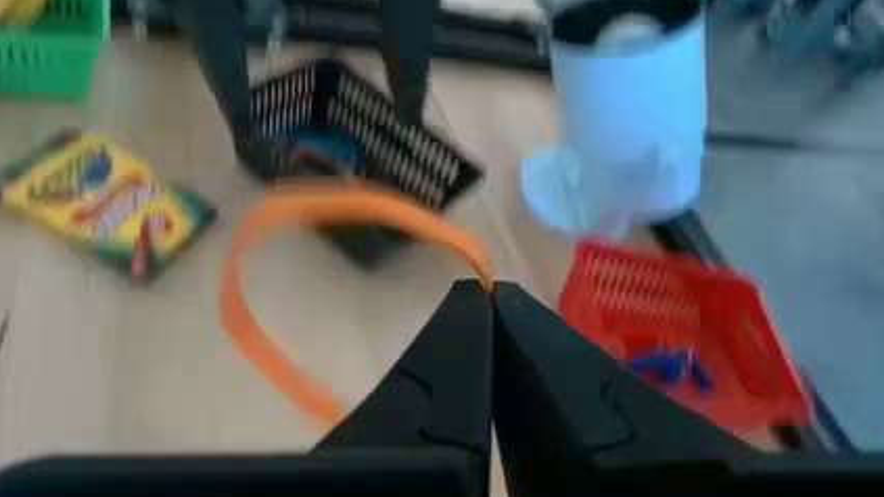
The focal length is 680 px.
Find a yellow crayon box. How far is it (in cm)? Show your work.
Pixel: (78, 186)
Endpoints: (25, 155), (185, 245)
Span in the image = √((185 − 25)² + (245 − 155)²) = 184 px
Physical span ≈ 11.4 cm
Distance = focal length × physical span / span in the image = 680 × 11.4 / 184 = 42.1 cm
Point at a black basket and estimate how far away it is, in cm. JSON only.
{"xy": [318, 97], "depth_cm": 52.0}
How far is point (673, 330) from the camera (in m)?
0.508
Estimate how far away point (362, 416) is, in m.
0.064
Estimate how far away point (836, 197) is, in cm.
264.3
